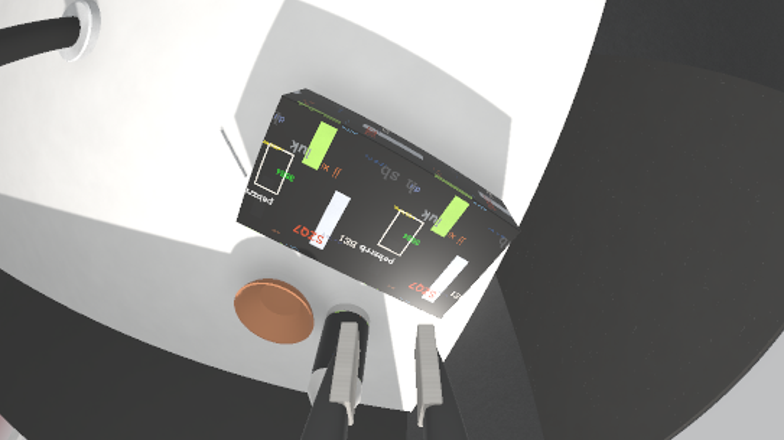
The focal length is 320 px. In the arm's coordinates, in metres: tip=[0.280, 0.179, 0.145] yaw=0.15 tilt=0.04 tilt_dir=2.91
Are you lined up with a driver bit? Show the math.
Driver bit: at (233, 153)
Going straight down, the gripper lands at: (396, 190)
Offset right in the image ≈ -0.185 m
Offset up in the image ≈ 0.020 m
Image right, in the arm's axes = (cos(yaw), sin(yaw)) = (cos(0.15), sin(0.15)) = (0.989, 0.149)
Image up, in the arm's axes = (-sin(yaw), cos(yaw)) = (-0.149, 0.989)
Move = offset right × image right + offset up × image up = -0.185 × (0.989, 0.149) + 0.020 × (-0.149, 0.989) = (-0.186, -0.008) m
Target = tip + move = (0.280, 0.179) + (-0.186, -0.008) = (0.094, 0.171) m
Length of the move = √((-0.186)² + (-0.008)²) = 0.186 m
Lined up (within 0.02 m)? 0.186 ≥ 0.02, so no
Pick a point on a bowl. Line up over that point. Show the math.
Bowl: at (275, 310)
Going straight down, the gripper lands at: (396, 190)
Offset right in the image ≈ -0.177 m
Offset up in the image ≈ -0.219 m
Image right, in the arm's axes = (cos(yaw), sin(yaw)) = (cos(0.15), sin(0.15)) = (0.989, 0.149)
Image up, in the arm's axes = (-sin(yaw), cos(yaw)) = (-0.149, 0.989)
Move = offset right × image right + offset up × image up = -0.177 × (0.989, 0.149) + (-0.219) × (-0.149, 0.989) = (-0.142, -0.243) m
Target = tip + move = (0.280, 0.179) + (-0.142, -0.243) = (0.138, -0.064) m
Length of the move = √((-0.142)² + (-0.243)²) = 0.281 m
Already lined up (within 0.02 m)? 0.281 ≥ 0.02, so no
